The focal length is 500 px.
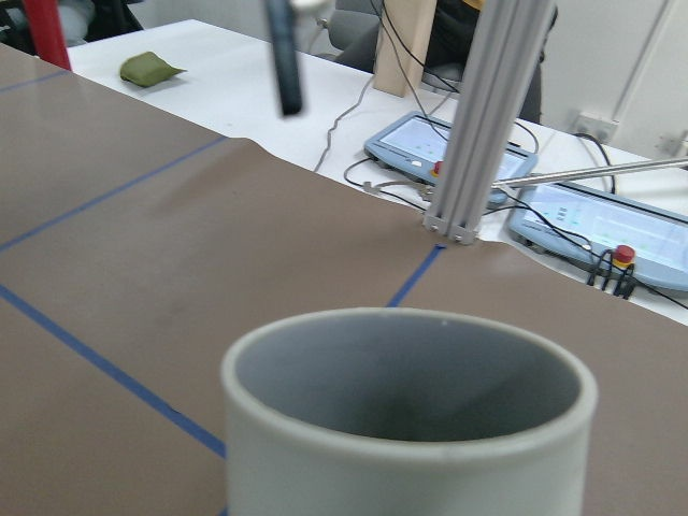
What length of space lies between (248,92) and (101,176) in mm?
604

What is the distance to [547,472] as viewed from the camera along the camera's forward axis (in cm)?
13.1

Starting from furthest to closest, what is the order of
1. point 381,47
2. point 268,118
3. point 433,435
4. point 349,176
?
point 381,47 → point 268,118 → point 349,176 → point 433,435

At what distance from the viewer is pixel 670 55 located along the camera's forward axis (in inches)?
78.53

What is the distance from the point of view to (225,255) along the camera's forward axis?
0.575 meters

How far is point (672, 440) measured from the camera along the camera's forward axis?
0.439 meters

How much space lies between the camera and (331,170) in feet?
3.125

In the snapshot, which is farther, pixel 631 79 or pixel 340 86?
pixel 631 79

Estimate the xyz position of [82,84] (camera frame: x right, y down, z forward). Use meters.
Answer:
(-0.479, -0.313, 0.902)

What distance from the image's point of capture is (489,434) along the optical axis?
0.631ft

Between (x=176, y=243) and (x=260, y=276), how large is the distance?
0.115m

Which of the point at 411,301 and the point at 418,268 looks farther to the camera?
the point at 418,268

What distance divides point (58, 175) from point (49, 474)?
44.0 cm

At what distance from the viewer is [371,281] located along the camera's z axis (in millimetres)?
564

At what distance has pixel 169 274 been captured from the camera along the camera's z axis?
0.543 m

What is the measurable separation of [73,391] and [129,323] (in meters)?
0.084

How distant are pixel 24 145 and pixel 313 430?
0.781m

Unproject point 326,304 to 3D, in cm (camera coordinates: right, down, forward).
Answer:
(-2.0, 5.2, 52.9)

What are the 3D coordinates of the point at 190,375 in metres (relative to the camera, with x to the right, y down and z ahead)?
(-0.139, 0.107, 0.446)

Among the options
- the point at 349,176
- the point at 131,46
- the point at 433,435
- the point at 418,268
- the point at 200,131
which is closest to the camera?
the point at 433,435

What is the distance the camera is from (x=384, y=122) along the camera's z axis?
3.734 ft

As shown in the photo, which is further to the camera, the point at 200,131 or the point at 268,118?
the point at 268,118

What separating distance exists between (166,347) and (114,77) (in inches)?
38.22
